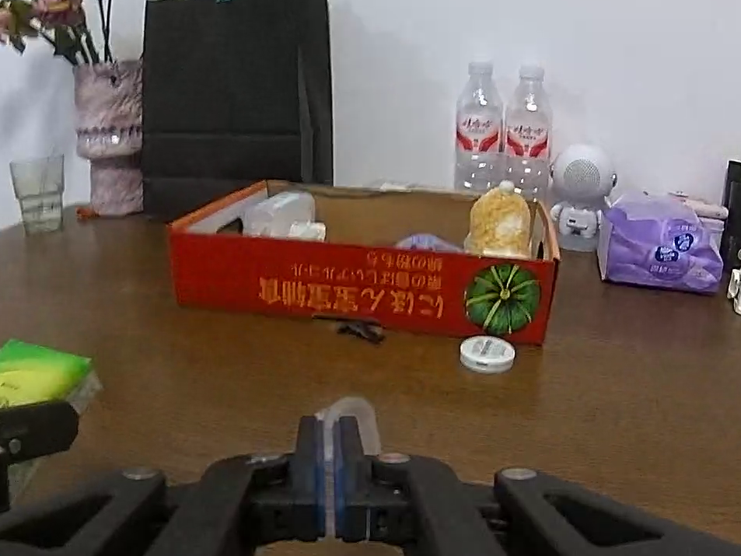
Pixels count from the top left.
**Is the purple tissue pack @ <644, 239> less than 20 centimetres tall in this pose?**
Yes

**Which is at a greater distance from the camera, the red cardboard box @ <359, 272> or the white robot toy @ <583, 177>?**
My answer is the white robot toy.

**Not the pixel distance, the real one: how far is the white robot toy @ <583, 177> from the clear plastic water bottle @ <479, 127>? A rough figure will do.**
Somewhere around 15 centimetres.

